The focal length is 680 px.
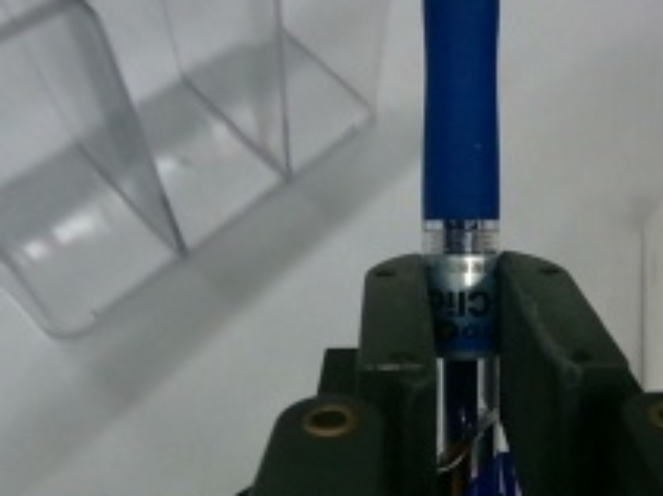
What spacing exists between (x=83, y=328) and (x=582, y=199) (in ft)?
0.53

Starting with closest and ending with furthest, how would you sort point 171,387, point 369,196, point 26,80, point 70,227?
point 26,80, point 70,227, point 171,387, point 369,196

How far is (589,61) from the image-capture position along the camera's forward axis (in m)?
0.25

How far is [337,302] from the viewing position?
204 millimetres

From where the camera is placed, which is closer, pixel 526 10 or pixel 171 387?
pixel 171 387

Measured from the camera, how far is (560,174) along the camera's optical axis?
0.745ft

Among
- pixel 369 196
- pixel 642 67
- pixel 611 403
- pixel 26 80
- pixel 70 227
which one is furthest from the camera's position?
pixel 642 67

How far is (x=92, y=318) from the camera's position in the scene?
0.20 m

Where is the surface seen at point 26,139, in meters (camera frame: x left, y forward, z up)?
(0.057, 0.135, 0.020)

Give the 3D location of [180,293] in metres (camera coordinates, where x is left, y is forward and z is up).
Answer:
(0.044, 0.205, -0.014)

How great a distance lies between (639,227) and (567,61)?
74 millimetres

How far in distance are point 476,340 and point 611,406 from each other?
0.071 ft

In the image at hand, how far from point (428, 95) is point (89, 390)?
0.470 ft

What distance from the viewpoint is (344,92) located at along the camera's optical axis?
0.21m

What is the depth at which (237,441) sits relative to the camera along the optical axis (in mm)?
184

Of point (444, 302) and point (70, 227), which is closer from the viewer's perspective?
point (444, 302)

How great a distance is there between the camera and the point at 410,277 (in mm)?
86

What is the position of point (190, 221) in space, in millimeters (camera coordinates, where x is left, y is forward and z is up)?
(39, 197, 7)

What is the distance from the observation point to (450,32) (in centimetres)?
8.3

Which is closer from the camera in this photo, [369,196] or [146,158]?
[146,158]

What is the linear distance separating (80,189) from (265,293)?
6.7cm

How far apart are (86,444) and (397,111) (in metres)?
0.14

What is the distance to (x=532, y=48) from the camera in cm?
25.5
